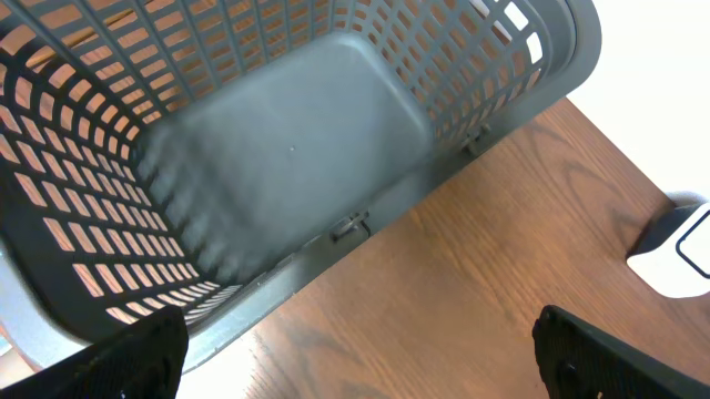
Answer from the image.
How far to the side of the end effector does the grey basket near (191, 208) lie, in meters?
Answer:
0.214 meters left
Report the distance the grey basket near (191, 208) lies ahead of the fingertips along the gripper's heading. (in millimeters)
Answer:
337 millimeters
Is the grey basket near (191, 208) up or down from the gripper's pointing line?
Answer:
down
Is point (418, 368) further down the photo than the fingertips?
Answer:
yes
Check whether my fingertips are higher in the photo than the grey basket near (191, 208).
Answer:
no
